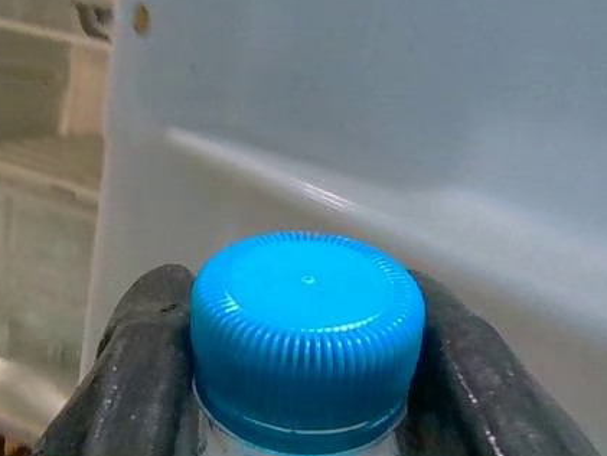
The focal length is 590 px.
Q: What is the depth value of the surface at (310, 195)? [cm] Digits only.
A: 22.7
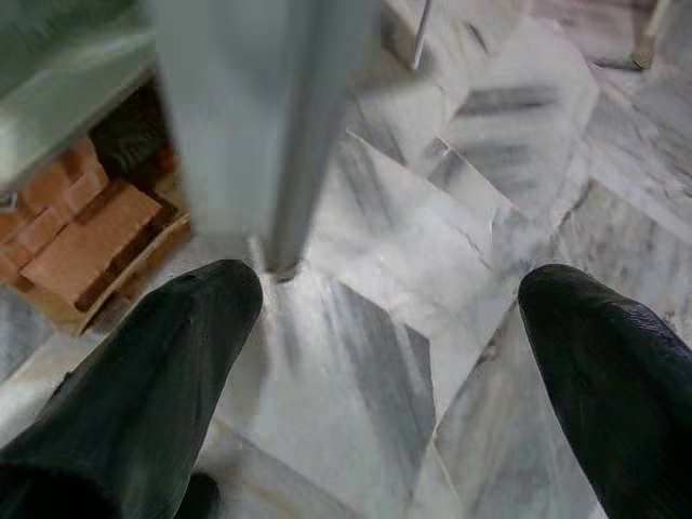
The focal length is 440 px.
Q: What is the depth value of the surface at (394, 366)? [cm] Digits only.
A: 78.3
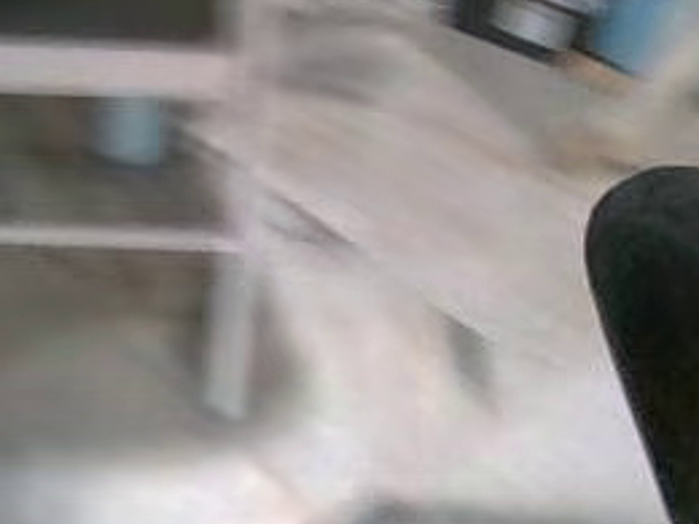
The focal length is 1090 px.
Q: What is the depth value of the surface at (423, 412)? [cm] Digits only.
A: 112.1
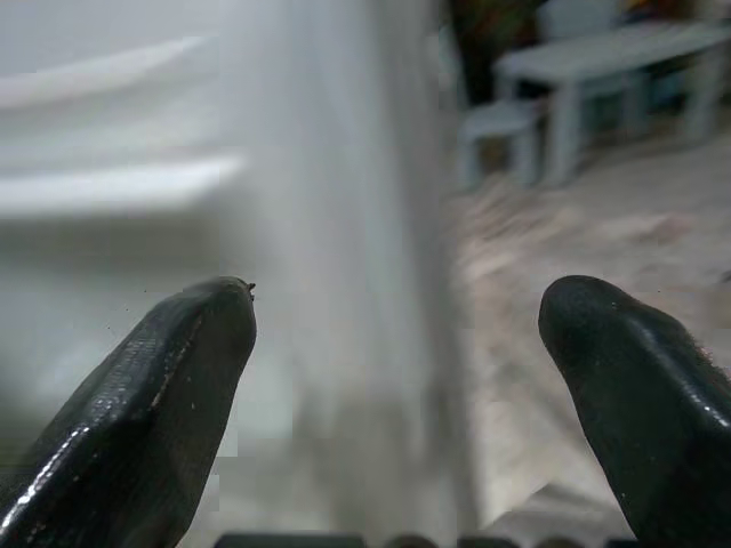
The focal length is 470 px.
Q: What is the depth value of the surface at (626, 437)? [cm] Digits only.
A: 7.4
